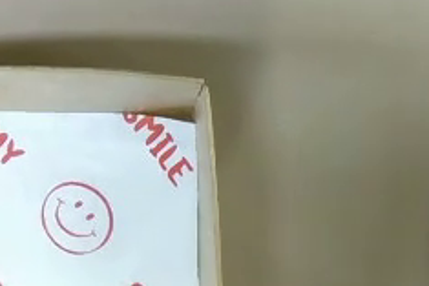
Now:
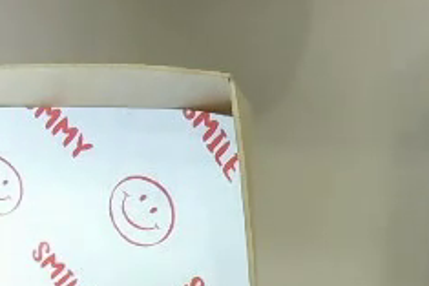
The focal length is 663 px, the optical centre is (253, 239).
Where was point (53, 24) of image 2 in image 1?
out of view
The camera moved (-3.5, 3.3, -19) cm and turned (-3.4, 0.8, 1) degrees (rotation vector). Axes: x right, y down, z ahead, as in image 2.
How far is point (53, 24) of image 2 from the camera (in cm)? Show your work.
In image 1: out of view, so can't triangulate
Estimated depth: about 31.6 cm
